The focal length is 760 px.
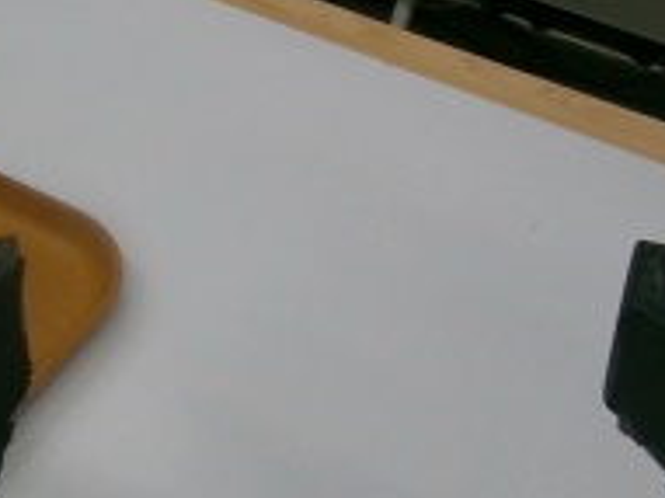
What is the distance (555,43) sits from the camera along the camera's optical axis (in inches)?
83.45

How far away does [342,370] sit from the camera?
9.96 inches

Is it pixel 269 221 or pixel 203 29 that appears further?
pixel 203 29

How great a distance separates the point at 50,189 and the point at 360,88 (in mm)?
183

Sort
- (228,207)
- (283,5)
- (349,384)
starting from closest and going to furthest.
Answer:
(349,384) < (228,207) < (283,5)

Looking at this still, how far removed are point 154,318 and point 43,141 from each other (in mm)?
109

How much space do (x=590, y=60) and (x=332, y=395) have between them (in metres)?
2.038

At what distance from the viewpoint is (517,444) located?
0.814ft

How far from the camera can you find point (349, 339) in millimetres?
264

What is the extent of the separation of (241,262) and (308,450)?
3.21 inches

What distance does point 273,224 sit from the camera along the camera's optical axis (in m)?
0.302

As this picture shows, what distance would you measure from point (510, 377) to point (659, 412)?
7.17 inches

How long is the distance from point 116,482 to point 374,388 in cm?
8.9

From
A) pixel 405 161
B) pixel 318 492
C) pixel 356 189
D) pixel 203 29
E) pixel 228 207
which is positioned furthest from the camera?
pixel 203 29

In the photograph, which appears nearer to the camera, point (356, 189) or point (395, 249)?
point (395, 249)

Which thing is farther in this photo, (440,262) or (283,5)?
(283,5)

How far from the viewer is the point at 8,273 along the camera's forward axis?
3.23 inches

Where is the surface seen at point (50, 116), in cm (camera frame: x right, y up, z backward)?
(-12.4, 5.8, -32.0)

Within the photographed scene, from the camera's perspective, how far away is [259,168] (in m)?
0.328

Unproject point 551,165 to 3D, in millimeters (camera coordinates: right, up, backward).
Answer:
(107, 41, -389)

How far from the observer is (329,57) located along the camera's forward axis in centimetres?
42.5

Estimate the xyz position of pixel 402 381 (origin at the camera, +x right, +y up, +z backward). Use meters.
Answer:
(0.022, -0.044, -0.256)

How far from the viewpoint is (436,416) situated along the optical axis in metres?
0.248
